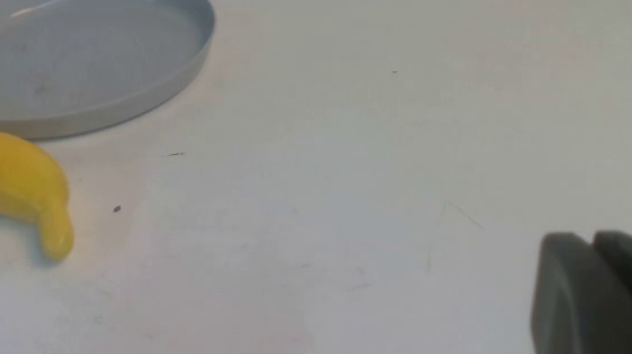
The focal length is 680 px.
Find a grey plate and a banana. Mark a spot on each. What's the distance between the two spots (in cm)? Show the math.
Grey plate: at (76, 53), depth ~ 46.6 cm
Banana: at (18, 182), depth ~ 32.8 cm
Gap across the image ~ 8.6 cm
Depth gap = 46.6 - 32.8 = 13.8 cm
Total distance = sqrt(gap across the image**2 + depth gap**2) = sqrt(8.6**2 + 13.8**2) = 16.3 cm
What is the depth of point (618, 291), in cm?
9.3
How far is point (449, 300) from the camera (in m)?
0.297
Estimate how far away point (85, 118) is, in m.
0.392
